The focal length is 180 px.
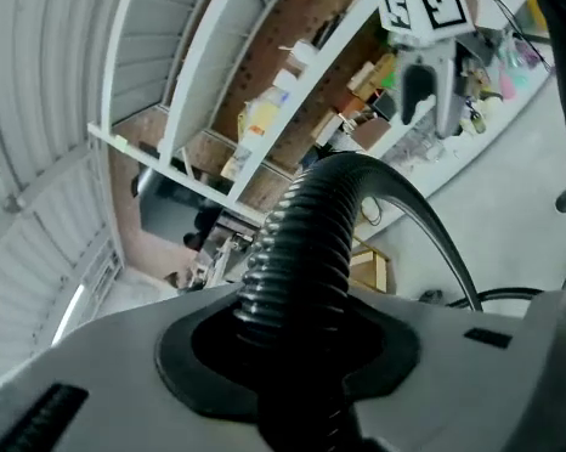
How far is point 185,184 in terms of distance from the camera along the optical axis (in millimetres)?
951

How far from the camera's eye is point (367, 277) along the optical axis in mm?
1184

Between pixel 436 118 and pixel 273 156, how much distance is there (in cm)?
144.6

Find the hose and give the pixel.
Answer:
(303, 236)

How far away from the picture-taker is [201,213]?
144.6cm

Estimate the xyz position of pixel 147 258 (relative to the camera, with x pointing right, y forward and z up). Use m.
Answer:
(-2.766, 3.348, -0.751)

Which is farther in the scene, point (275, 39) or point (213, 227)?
point (213, 227)

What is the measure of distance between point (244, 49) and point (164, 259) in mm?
3600

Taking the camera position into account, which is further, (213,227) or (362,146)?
(213,227)

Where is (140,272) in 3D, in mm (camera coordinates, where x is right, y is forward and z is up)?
(-3652, 4116, -1334)

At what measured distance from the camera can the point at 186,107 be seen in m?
0.688

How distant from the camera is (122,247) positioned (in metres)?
3.236

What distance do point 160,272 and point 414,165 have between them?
15.721ft

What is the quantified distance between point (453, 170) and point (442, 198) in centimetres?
21.5

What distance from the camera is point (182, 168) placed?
3.528ft

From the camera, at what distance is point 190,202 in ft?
4.423

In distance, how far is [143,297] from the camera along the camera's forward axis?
12.811ft

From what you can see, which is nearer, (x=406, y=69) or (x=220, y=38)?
(x=406, y=69)
